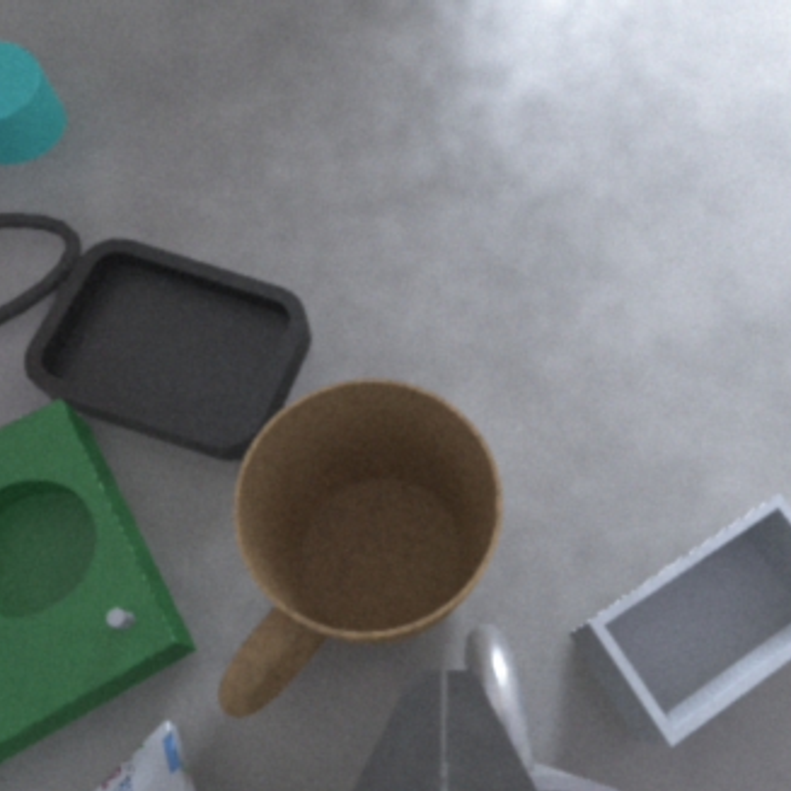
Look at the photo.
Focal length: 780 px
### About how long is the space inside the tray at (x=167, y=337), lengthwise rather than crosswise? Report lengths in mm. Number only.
78

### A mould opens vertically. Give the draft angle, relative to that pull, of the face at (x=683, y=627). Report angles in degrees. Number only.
90

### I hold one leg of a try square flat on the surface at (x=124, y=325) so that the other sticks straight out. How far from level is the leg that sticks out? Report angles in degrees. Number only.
90

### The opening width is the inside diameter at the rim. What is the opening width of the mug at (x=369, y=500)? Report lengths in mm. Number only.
68

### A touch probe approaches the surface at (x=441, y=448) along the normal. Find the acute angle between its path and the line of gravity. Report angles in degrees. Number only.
85

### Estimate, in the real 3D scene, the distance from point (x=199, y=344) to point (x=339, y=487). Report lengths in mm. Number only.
78

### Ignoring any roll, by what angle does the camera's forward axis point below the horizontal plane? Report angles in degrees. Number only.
67

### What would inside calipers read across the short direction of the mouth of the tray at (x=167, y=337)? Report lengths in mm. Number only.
55

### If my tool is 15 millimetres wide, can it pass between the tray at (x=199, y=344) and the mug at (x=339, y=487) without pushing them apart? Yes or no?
Yes.

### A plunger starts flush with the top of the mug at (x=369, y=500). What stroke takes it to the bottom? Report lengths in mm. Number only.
71

